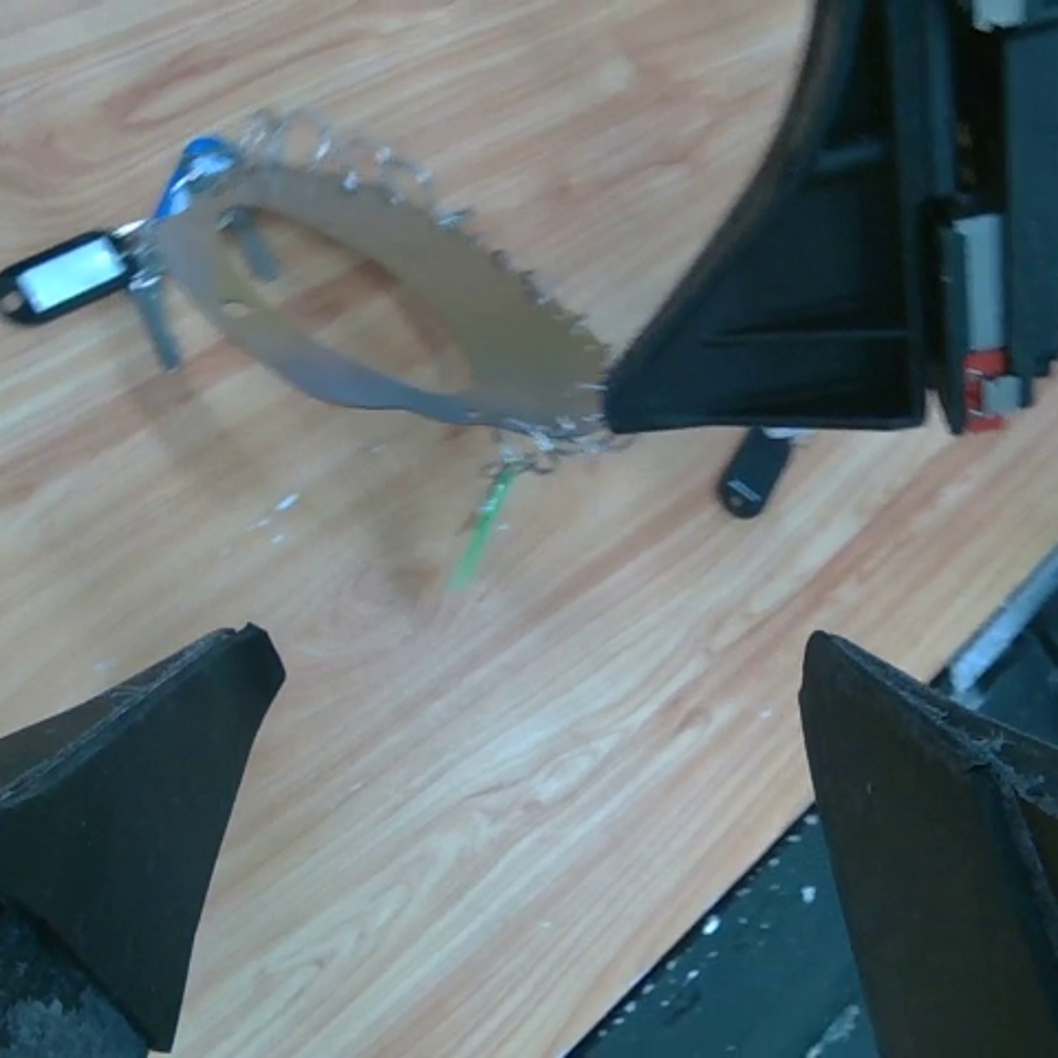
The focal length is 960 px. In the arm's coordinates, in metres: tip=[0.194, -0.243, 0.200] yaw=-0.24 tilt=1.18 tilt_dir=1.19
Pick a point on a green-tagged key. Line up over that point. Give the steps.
Green-tagged key: at (486, 525)
Going straight down, the gripper lands at: (345, 725)
Offset right in the image ≈ 0.045 m
Offset up in the image ≈ 0.073 m
Image right, in the arm's axes = (cos(yaw), sin(yaw)) = (cos(-0.24), sin(-0.24)) = (0.971, -0.238)
Image up, in the arm's axes = (-sin(yaw), cos(yaw)) = (0.238, 0.971)
Move = offset right × image right + offset up × image up = 0.045 × (0.971, -0.238) + 0.073 × (0.238, 0.971) = (0.061, 0.060) m
Goal = tip + move = (0.194, -0.243) + (0.061, 0.060) = (0.255, -0.183) m
Distance to move = √(0.061² + 0.060²) = 0.086 m
Lined up already (within 0.02 m)? 0.086 ≥ 0.02, so no
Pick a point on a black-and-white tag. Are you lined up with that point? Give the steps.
Black-and-white tag: at (60, 281)
Going straight down, the gripper lands at: (345, 725)
Offset right in the image ≈ -0.106 m
Offset up in the image ≈ 0.141 m
Image right, in the arm's axes = (cos(yaw), sin(yaw)) = (cos(-0.24), sin(-0.24)) = (0.971, -0.238)
Image up, in the arm's axes = (-sin(yaw), cos(yaw)) = (0.238, 0.971)
Move = offset right × image right + offset up × image up = -0.106 × (0.971, -0.238) + 0.141 × (0.238, 0.971) = (-0.069, 0.162) m
Goal = tip + move = (0.194, -0.243) + (-0.069, 0.162) = (0.125, -0.081) m
Distance to move = √((-0.069)² + 0.162²) = 0.176 m
Lined up (within 0.02 m)? 0.176 ≥ 0.02, so no
